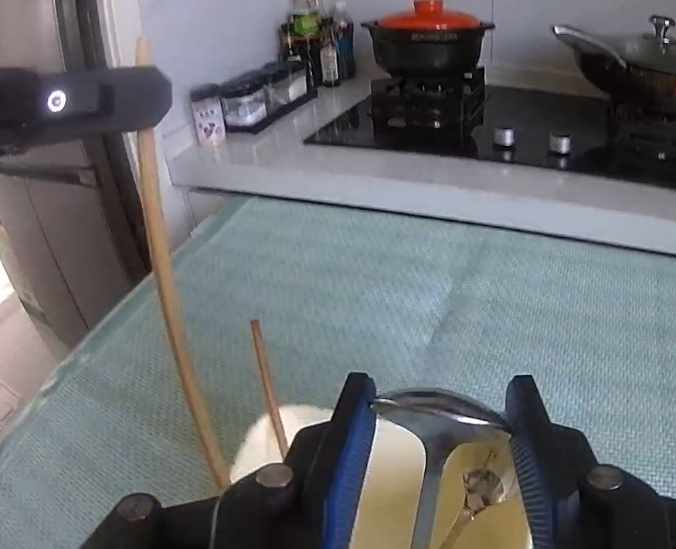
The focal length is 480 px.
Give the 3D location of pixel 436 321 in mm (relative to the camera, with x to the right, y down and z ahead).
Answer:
(105, 51, 498)

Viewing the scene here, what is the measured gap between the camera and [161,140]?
31.83 inches

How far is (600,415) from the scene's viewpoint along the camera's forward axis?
0.364 metres

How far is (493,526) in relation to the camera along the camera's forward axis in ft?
0.753

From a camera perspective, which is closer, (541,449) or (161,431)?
(541,449)

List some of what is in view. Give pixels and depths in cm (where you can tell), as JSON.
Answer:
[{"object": "chopstick", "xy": [168, 282]}, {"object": "steel spoon", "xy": [439, 421], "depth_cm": 10.3}]

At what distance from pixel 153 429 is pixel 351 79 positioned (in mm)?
972

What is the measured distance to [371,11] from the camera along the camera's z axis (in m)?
1.058

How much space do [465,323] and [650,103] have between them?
0.472 metres

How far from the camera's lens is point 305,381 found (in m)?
0.459

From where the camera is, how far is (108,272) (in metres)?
1.074

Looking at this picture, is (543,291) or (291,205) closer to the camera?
(543,291)

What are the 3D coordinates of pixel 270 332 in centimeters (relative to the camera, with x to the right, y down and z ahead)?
(-7.6, 6.3, 52.0)

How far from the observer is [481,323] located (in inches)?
19.06

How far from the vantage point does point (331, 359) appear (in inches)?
18.77

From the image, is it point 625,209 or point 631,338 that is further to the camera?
point 625,209

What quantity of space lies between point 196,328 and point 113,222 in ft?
1.725

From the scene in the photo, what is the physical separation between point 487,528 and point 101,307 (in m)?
1.241
